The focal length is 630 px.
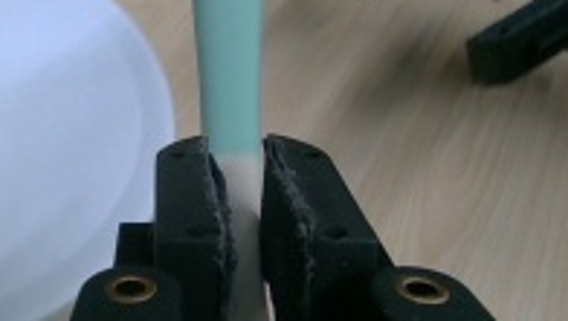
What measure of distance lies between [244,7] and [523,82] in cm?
29.7

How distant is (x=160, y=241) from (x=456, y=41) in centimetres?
33.3

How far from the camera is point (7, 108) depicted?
0.220 meters

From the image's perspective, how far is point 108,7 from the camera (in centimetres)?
27.3

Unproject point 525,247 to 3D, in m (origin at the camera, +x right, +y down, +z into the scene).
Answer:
(0.103, 0.038, 0.293)

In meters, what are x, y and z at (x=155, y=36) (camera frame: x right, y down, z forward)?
(-0.061, -0.059, 0.290)

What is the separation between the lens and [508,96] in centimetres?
36.3

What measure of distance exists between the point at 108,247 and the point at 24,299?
0.106ft

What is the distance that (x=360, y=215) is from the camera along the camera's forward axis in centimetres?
8.5

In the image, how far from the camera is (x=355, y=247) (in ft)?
0.259

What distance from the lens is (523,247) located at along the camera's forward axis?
0.957 ft

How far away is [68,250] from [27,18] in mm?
112

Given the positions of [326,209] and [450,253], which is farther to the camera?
[450,253]

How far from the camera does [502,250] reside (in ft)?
0.939

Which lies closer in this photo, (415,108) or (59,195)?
(59,195)

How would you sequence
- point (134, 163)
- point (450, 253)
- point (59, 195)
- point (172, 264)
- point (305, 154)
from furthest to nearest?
point (450, 253)
point (134, 163)
point (59, 195)
point (305, 154)
point (172, 264)

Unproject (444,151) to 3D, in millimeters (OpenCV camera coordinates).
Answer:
(74, -4, 313)

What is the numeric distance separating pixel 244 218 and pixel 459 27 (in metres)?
0.326

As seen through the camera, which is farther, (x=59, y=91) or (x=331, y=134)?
(x=331, y=134)

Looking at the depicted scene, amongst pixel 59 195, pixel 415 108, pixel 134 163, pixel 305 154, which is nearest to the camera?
pixel 305 154

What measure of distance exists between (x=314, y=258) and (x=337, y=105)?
0.760 ft

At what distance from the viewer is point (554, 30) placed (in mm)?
230

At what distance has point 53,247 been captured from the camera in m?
0.194
